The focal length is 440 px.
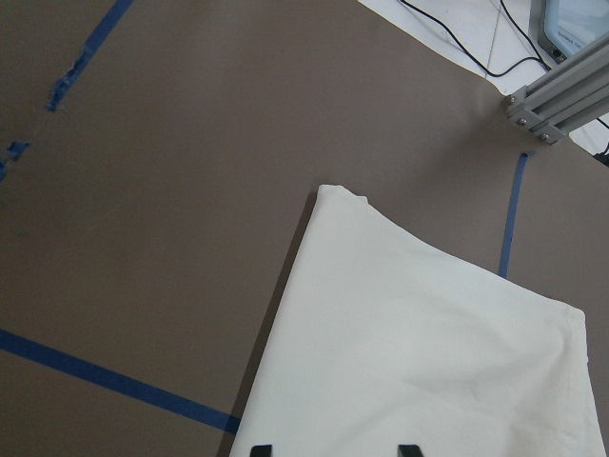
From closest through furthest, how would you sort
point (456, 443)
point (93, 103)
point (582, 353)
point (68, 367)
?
point (68, 367), point (93, 103), point (456, 443), point (582, 353)

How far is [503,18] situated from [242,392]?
713 millimetres

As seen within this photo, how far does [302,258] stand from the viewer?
1.125ft

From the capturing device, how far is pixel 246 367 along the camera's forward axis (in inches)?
11.99

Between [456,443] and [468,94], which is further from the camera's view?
[468,94]

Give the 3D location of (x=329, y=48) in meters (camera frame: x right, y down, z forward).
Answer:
(0.023, -0.171, 0.415)

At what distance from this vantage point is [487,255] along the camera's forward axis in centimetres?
41.8

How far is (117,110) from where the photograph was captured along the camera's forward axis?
1.052ft

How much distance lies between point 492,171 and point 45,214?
15.69 inches

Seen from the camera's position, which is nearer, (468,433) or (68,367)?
(68,367)

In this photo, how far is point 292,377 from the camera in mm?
314

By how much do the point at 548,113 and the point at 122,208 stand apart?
42.2 cm

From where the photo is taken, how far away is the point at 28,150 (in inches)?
11.42

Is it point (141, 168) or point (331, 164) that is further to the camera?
point (331, 164)

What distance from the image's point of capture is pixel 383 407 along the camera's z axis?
335mm

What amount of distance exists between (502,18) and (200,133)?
1.995 ft

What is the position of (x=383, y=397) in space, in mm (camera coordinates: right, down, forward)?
(60, 127, 337)

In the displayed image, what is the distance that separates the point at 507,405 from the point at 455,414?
5.7 centimetres

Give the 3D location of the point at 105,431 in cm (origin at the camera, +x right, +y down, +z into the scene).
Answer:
(-11.9, 11.9, 26.3)

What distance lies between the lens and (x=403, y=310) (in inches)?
14.37

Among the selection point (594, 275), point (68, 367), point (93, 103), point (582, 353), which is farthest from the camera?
point (594, 275)

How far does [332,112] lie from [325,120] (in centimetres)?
1.1

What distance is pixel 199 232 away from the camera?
319 millimetres
